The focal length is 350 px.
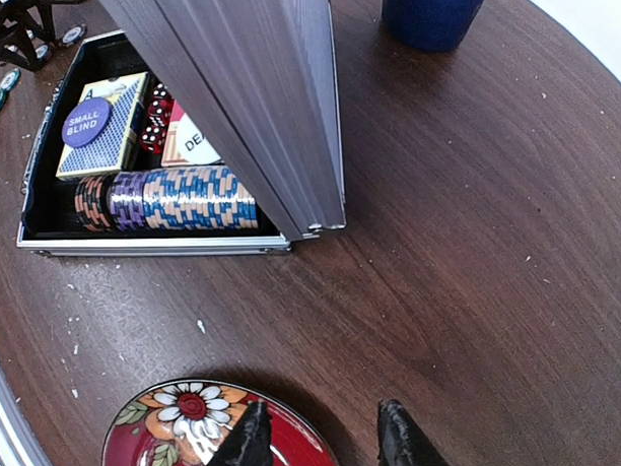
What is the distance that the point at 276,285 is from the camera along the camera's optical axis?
21.4 centimetres

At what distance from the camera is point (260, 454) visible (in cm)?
7.7

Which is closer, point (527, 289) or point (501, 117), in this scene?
point (527, 289)

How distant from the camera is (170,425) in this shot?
0.590 ft

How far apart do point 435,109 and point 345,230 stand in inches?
5.08

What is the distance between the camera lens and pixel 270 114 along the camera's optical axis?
80 mm

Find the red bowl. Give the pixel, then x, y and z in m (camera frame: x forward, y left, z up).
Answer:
(141, 422), at (0.176, 0.107, -0.119)

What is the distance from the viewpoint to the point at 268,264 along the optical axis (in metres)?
0.218

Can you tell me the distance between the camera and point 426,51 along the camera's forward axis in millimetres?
269

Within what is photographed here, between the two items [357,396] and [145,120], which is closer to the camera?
[357,396]

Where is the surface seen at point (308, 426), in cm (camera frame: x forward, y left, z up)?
(17.0, 0.1, -10.7)

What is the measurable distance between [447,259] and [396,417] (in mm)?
160

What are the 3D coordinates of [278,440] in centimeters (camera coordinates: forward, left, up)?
(17.7, 1.9, -12.2)

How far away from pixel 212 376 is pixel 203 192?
113 millimetres

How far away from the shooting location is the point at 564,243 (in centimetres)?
22.0

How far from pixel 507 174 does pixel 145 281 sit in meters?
0.279

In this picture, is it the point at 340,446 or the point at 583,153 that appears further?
the point at 583,153

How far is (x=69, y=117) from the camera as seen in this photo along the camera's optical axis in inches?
8.74
